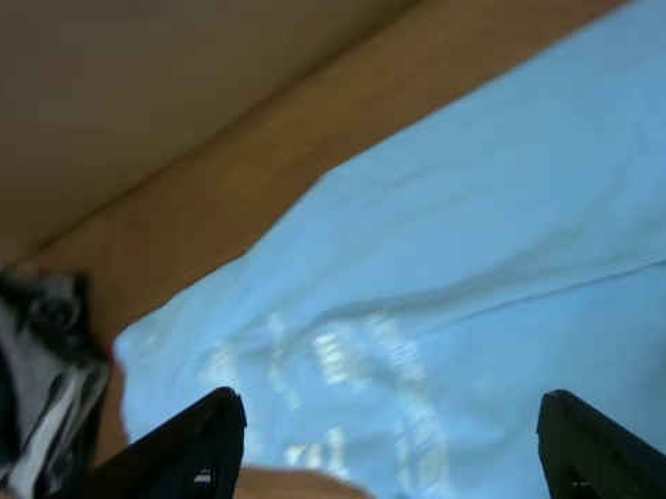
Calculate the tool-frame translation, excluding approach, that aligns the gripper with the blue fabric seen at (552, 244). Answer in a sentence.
The gripper should go 102 mm to the right and 46 mm down.

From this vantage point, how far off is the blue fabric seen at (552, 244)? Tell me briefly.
About 286 mm.

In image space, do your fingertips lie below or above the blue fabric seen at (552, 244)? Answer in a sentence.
The fingertips appear below the blue fabric seen at (552, 244) in the photo.

